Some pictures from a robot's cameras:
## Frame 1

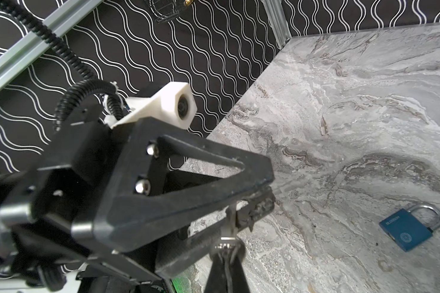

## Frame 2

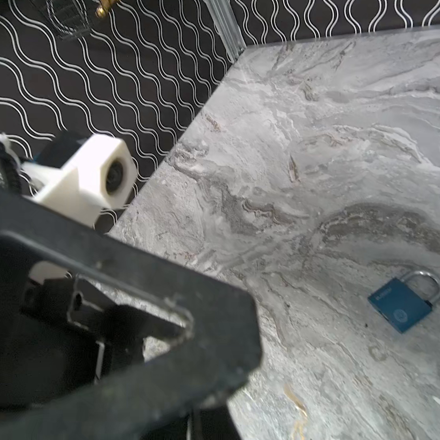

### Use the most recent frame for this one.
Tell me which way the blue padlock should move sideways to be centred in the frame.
Left.

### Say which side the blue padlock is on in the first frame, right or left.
Right.

